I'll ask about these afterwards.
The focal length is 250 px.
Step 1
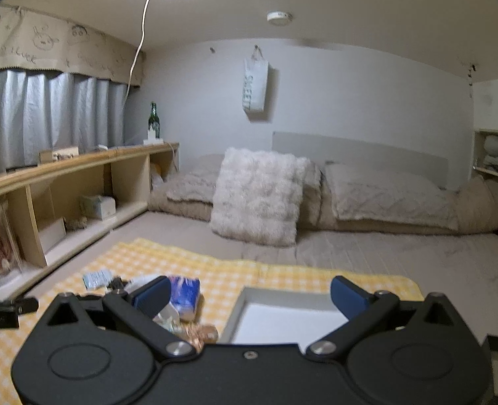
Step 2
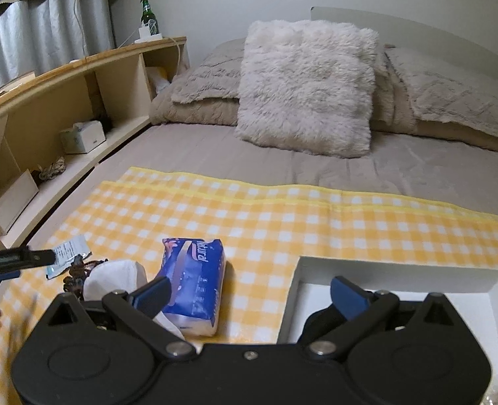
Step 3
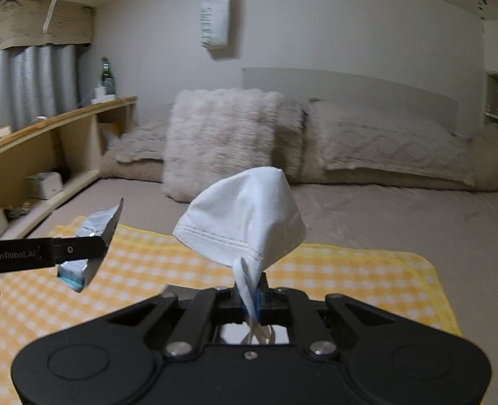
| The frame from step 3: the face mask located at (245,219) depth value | 13 cm |
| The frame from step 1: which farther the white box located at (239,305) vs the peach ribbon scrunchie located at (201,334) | the white box |
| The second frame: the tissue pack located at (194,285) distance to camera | 26 cm |
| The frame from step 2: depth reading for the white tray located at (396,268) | 25 cm |
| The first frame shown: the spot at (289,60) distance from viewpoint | 124 cm |
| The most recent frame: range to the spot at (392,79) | 95 cm |
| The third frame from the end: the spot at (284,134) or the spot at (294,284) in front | the spot at (294,284) |
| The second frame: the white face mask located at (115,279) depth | 23 cm |
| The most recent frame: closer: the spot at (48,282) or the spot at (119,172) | the spot at (48,282) |
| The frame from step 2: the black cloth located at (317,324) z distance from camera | 23 cm |
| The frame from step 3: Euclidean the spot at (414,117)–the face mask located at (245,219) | 119 cm |
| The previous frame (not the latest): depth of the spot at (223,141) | 68 cm |
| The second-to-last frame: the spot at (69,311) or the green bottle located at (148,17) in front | the spot at (69,311) |
